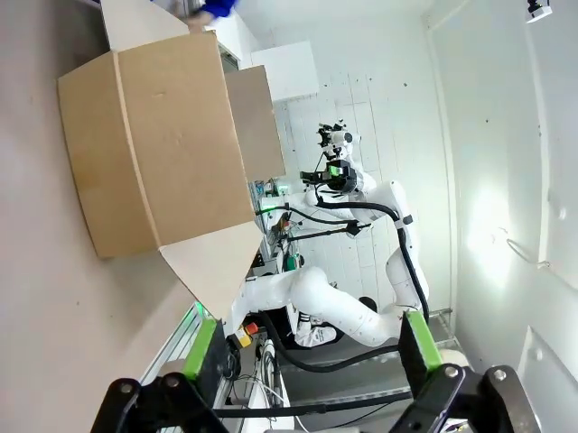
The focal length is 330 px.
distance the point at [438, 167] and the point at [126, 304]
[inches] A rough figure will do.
My estimate is 132 in.
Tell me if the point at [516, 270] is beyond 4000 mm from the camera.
no
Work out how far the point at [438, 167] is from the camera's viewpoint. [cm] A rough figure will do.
That's 319 cm.
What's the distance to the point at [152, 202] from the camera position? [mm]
357 mm.
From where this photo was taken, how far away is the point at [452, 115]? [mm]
Around 2831 mm.
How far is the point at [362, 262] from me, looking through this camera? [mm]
It's roughly 3476 mm from the lens.
